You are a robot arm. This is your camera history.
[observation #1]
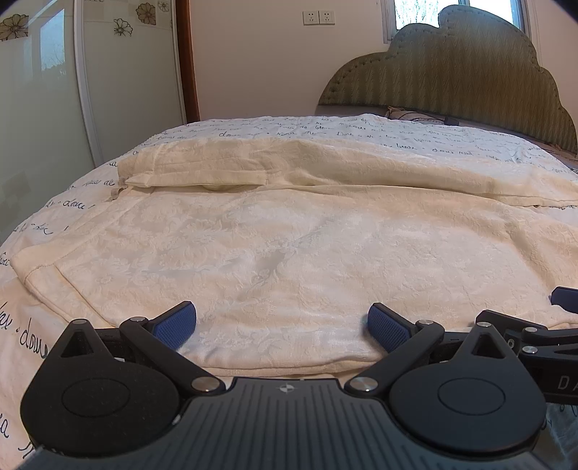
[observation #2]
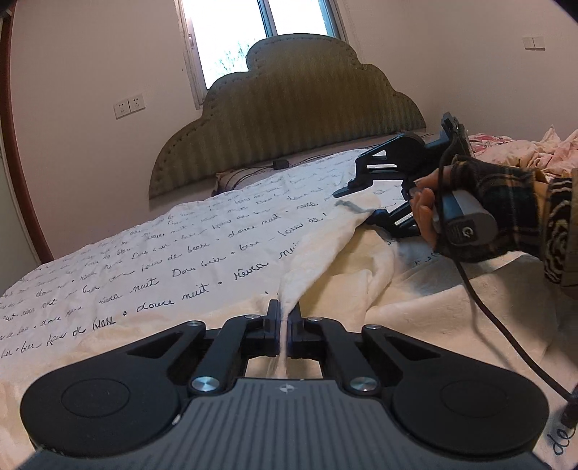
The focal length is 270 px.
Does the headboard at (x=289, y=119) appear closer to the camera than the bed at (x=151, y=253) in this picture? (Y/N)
N.
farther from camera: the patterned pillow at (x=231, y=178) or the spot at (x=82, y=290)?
The patterned pillow at (x=231, y=178) is more distant.
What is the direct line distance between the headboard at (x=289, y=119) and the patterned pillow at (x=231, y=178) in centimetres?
They're about 56.3 cm apart.
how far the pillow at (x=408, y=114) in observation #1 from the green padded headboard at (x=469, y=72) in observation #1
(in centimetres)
I'd say 58.8 cm.
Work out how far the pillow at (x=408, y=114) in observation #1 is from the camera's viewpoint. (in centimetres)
Maybe 113.4 cm.
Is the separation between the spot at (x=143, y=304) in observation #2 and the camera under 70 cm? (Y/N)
Y.
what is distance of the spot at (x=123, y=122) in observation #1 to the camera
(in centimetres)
About 88.8 cm.
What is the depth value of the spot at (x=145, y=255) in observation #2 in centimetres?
43.6 cm, roughly.
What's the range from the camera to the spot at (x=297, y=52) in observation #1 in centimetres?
About 122.3 cm.
